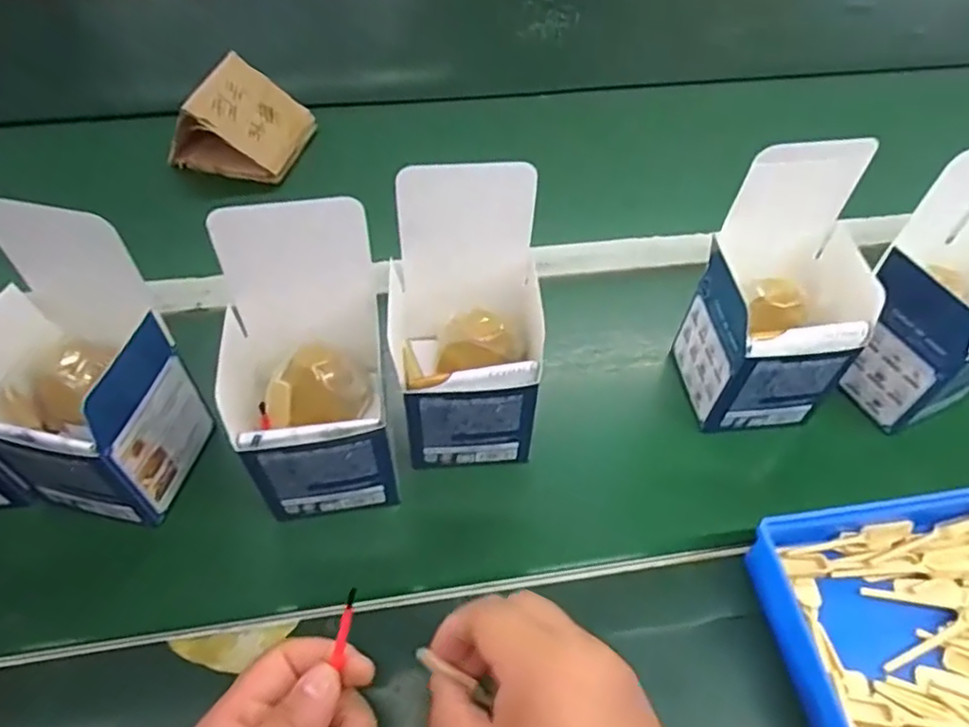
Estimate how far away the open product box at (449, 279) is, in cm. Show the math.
Edge pixels: (455, 163), (468, 465)
Real size ≈ 18.8 cm
Apparent size = √((468 − 455)² + (465 − 163)²) = 302 px
Focal length ≈ 640 px
Distance from the camera = focal length × real size / apparent size = 640 × 18.8 / 302 = 39.8 cm
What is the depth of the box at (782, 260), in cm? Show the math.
Edge pixels: (846, 140), (735, 430)
Real size ≈ 20.3 cm
Apparent size = √((846 − 735)² + (430 − 140)²) = 311 px
Distance from the camera = focal length × real size / apparent size = 640 × 20.3 / 311 = 41.8 cm
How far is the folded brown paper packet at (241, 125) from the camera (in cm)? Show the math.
Edge pixels: (248, 63), (170, 166)
Real size ≈ 12.7 cm
Apparent size = √((248 − 170)² + (166 − 63)²) = 129 px
Distance from the camera = focal length × real size / apparent size = 640 × 12.7 / 129 = 63.0 cm
